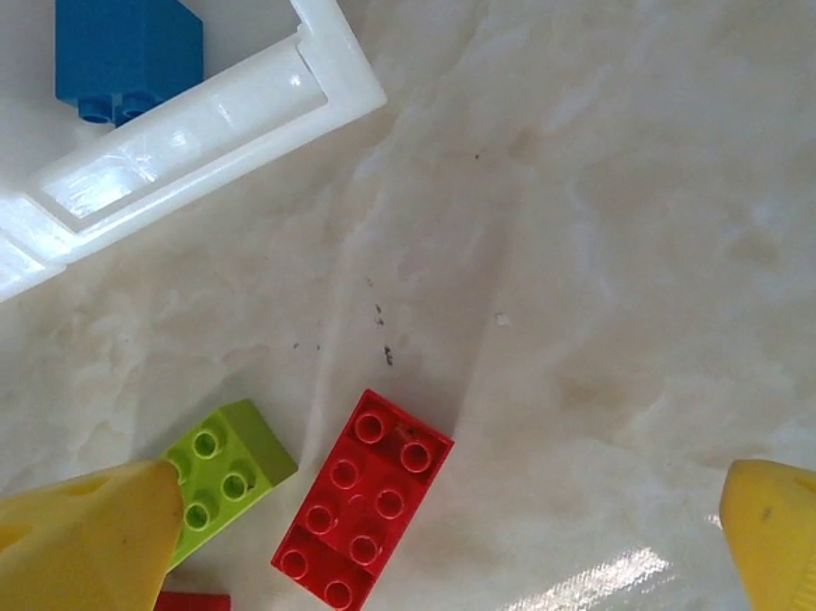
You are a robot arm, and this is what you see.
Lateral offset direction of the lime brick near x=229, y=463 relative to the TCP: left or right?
left

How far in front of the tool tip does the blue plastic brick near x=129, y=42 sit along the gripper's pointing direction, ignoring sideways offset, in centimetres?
11.7

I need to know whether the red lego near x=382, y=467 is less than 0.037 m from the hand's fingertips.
No.

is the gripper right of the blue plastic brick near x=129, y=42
Yes.

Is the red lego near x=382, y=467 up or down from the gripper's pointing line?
down

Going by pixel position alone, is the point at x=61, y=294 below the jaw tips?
No.

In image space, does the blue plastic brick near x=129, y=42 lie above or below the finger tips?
Above.

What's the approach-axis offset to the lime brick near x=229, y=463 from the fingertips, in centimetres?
6.3

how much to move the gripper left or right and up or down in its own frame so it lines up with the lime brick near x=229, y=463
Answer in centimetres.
7.0 left, then 5.5 down

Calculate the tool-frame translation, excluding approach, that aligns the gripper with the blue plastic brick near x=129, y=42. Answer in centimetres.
10.0 left, then 6.5 up

